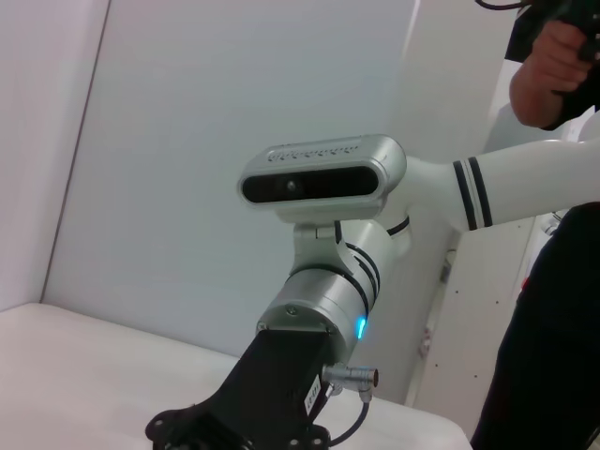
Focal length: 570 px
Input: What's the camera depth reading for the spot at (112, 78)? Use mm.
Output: 766 mm
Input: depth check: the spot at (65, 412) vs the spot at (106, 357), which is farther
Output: the spot at (106, 357)
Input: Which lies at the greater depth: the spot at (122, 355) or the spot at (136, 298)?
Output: the spot at (136, 298)
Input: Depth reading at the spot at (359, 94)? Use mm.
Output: 724 mm
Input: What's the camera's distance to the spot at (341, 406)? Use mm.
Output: 696 mm
